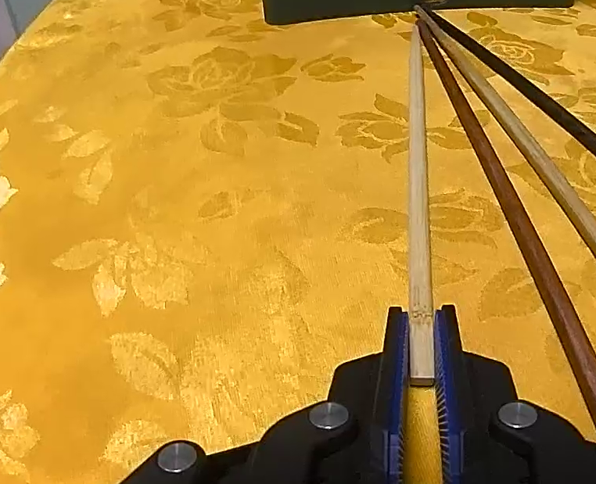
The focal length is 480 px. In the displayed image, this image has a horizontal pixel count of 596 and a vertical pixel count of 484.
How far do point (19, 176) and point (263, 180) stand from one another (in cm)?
12.8

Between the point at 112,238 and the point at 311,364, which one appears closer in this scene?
the point at 311,364

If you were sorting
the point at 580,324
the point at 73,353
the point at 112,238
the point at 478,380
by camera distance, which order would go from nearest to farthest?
the point at 478,380, the point at 580,324, the point at 73,353, the point at 112,238

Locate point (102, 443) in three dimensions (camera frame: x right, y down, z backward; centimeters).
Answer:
(-5.8, 5.6, -12.0)

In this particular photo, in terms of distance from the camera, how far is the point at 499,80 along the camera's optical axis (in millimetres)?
203

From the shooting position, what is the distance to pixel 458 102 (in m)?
0.20

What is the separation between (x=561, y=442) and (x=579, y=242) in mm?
98

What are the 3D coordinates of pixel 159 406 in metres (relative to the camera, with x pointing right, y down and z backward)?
(-0.041, 0.046, -0.126)

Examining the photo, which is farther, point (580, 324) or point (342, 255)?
point (342, 255)

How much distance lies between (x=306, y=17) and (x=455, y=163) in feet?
0.49

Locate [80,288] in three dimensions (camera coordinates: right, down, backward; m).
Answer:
(-0.077, 0.017, -0.156)

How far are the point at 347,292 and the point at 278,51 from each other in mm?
152

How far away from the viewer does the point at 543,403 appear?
0.358 feet

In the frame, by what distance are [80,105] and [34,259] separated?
0.343 ft

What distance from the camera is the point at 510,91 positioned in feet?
0.65

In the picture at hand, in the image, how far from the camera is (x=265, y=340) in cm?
13.5

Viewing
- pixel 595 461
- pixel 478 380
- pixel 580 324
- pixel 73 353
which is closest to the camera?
pixel 595 461

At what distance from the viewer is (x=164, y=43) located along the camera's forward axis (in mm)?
267

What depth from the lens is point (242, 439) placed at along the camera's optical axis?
11.8cm

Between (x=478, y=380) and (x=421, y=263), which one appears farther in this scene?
(x=421, y=263)

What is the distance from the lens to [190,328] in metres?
0.14

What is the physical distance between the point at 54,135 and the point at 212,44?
0.335ft

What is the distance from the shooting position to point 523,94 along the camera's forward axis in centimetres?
19.4
